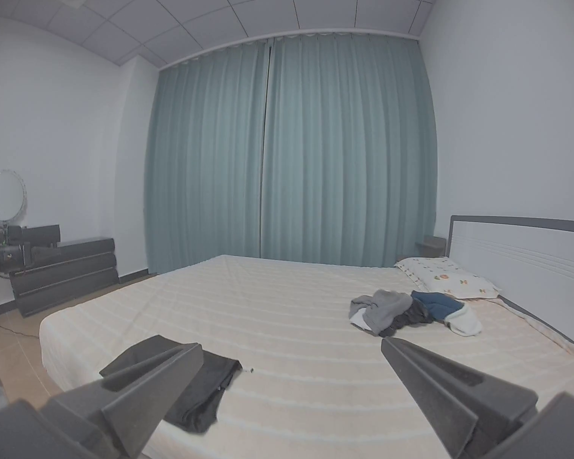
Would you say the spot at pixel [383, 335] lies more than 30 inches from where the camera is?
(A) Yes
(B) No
B
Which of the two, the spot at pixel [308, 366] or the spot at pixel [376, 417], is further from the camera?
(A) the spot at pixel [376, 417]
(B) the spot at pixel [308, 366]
B
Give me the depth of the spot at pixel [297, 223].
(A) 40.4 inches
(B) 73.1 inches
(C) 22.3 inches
B
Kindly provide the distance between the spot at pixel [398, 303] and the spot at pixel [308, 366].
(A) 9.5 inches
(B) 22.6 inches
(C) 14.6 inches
C
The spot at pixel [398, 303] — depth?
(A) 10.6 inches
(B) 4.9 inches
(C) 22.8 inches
C
